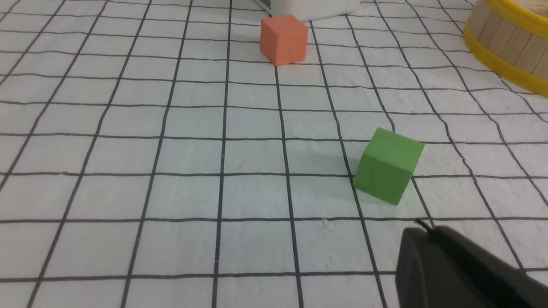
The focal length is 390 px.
> If the orange cube at (284, 39) is to end up where the green cube at (388, 166) is now, must it go right or left in the camera view?
right
> From this camera angle, which side of the orange cube at (284, 39) should you search to find the green cube at (388, 166): left or right?
right
> With focus locked on the orange cube at (284, 39), does the green cube at (388, 166) sit in front of the focus or behind the focus?
in front of the focus
> If the photo were flipped upside down, which of the green cube at (388, 166) or the orange cube at (284, 39) would end up nearer the top edge?
the green cube
